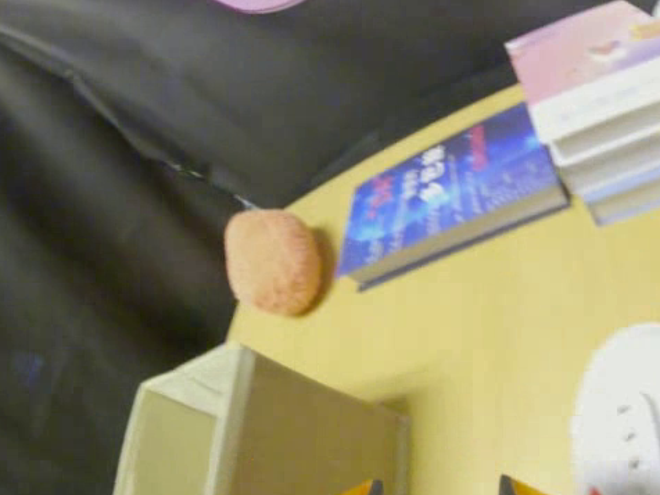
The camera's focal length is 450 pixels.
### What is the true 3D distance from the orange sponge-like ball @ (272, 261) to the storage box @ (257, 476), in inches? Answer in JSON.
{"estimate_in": 14.2}

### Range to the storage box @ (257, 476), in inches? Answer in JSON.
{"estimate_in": 9.1}

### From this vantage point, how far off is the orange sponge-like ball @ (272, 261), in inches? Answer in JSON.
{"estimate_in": 22.3}

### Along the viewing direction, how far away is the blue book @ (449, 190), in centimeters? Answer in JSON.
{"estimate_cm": 46.0}

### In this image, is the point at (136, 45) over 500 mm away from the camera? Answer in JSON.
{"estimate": true}

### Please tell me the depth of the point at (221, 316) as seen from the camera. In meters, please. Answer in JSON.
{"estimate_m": 0.875}

